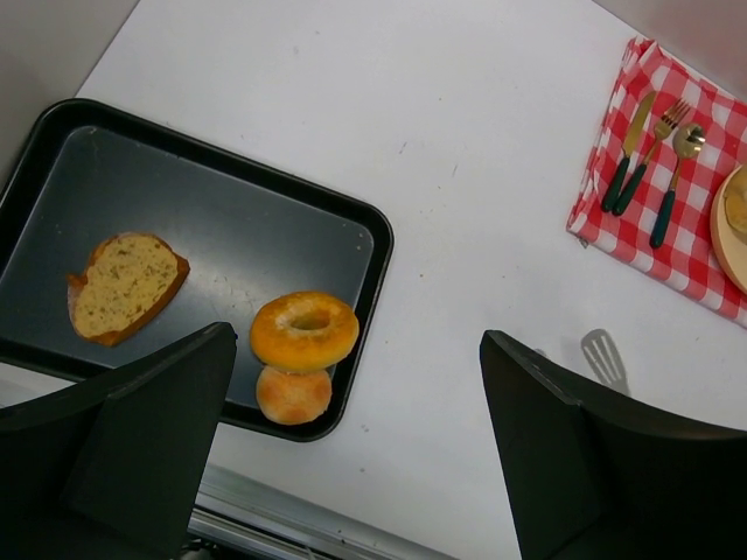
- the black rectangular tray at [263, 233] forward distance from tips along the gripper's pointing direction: 9.6 inches
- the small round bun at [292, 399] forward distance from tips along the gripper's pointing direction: 3.8 inches
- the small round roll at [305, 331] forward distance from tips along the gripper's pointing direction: 5.4 inches
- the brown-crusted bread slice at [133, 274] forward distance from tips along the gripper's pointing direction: 6.9 inches
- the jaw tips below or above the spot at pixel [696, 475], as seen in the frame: Above
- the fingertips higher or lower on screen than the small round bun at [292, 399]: Higher
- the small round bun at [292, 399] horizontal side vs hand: Left
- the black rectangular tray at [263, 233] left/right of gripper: Left
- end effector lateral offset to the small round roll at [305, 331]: 2.1 inches to the left
